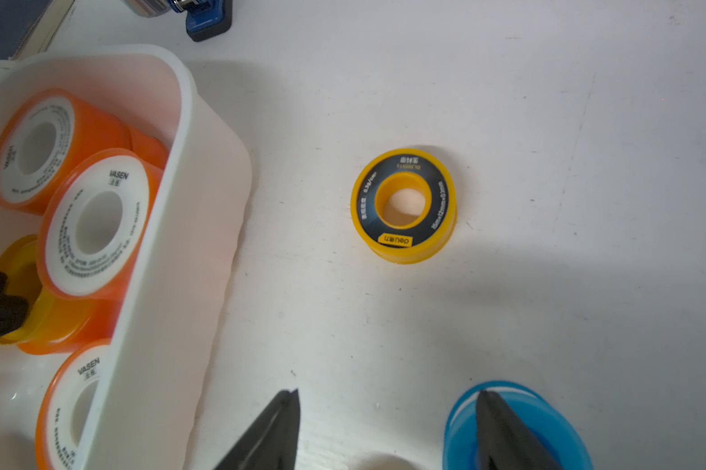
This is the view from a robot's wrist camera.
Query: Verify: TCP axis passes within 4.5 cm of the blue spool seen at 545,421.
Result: no
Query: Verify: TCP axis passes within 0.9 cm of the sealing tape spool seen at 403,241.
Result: no
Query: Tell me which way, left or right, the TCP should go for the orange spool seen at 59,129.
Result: Going by the photo, left.
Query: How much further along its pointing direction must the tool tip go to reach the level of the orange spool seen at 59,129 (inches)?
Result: Around 4.6 in forward.
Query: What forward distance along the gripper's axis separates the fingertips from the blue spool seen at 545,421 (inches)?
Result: Approximately 0.5 in.
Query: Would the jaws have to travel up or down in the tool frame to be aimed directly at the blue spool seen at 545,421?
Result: Move down.
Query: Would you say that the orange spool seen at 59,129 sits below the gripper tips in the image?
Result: No.
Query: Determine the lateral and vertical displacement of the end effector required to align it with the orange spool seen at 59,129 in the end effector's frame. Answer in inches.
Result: It's 7.3 in left and 2.4 in up.
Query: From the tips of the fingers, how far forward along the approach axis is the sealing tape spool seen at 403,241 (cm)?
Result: Still 7.1 cm.
